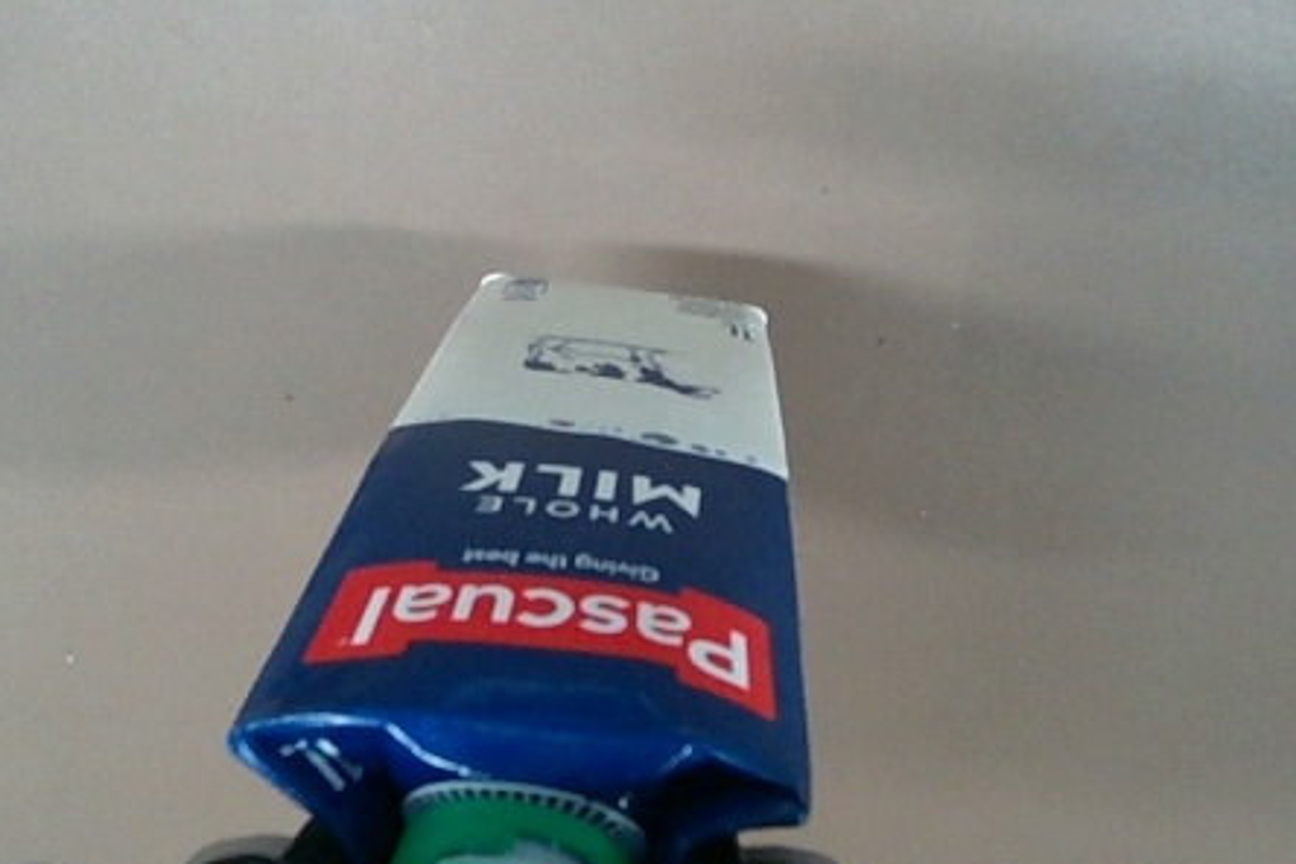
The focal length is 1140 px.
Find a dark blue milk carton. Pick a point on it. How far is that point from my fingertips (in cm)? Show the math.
Where the fingertips would meet: pixel (536, 834), depth ≈ 16.4 cm
Dark blue milk carton: pixel (529, 687), depth ≈ 12.3 cm
Ahead = object depth - fingertip depth = 12.3 - 16.4 = -4.1 cm
Right of the fingertips ≈ 0.2 cm
Down from the fingertips ≈ -3.2 cm
Straight-line distance = sqrt(ahead^2 + right^2 + down^2) = sqrt((-4.1)^2 + 0.2^2 + (-3.2)^2) = 5.2 cm
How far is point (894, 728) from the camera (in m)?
0.455
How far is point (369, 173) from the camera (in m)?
0.389
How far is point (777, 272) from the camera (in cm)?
39.5
